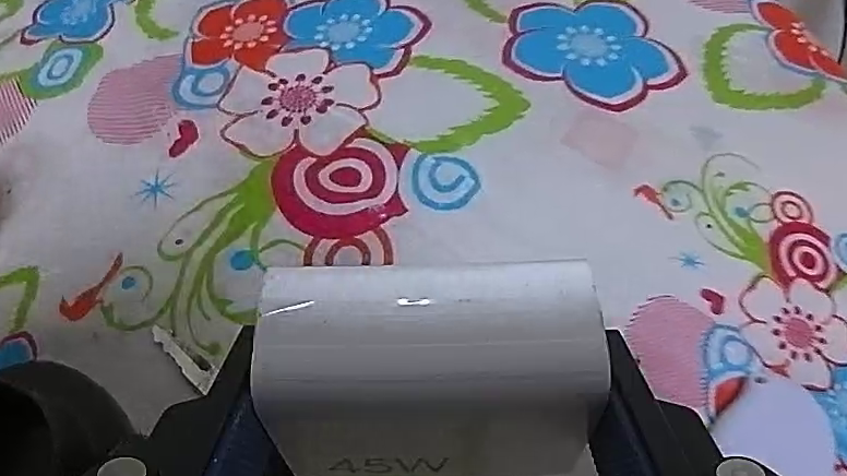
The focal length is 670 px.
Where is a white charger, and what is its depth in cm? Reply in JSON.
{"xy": [427, 371], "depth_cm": 9.7}
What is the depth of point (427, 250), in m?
0.217
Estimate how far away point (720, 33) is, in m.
0.299
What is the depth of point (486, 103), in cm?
26.8
